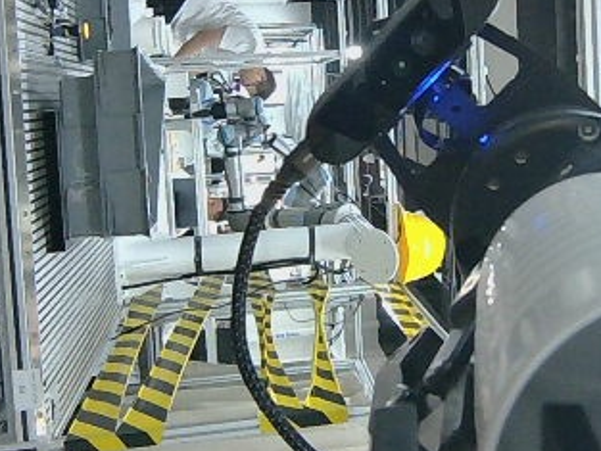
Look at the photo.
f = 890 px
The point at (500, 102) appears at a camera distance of 0.299 m.
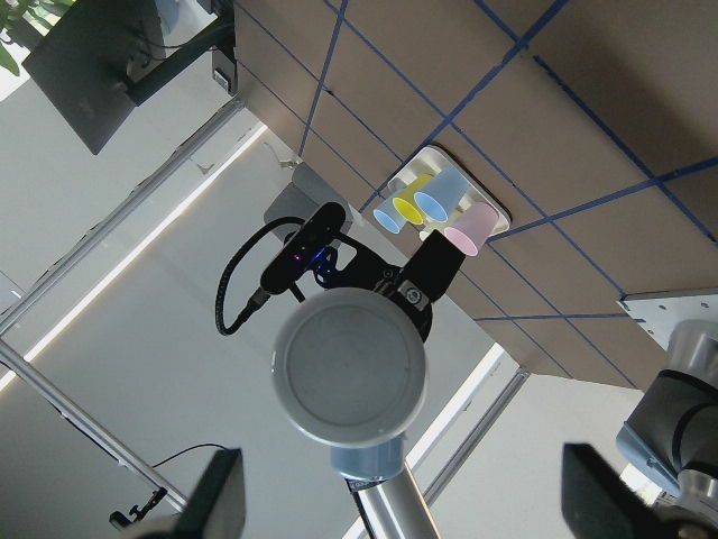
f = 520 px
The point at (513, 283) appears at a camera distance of 1.169 m.
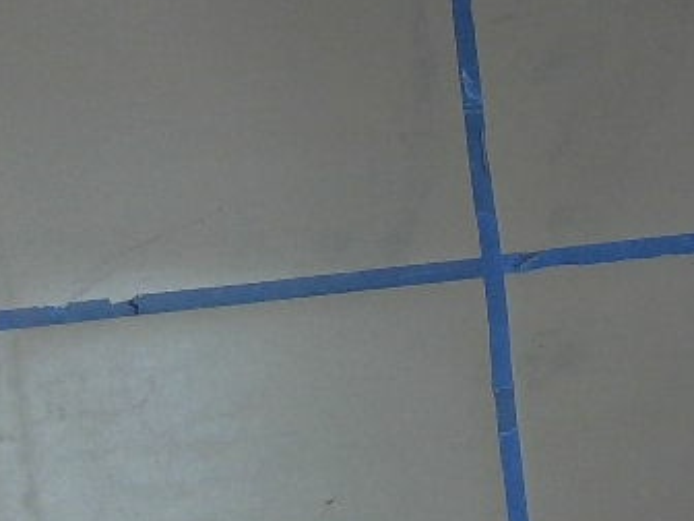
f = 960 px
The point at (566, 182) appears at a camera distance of 0.465 m.
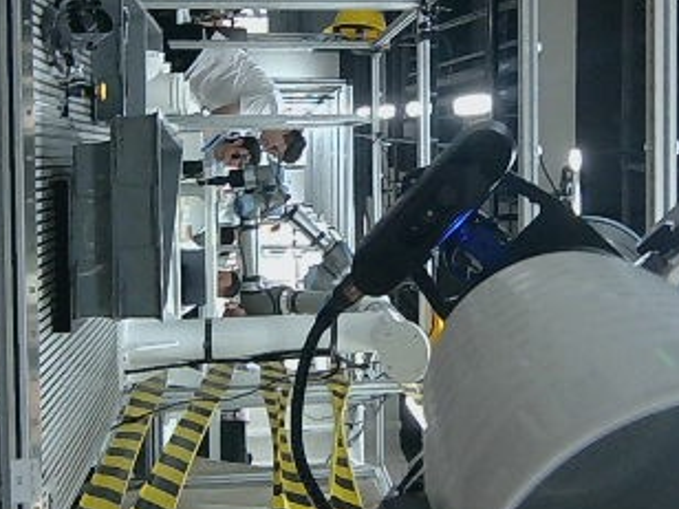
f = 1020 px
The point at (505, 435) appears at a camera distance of 0.150 m.
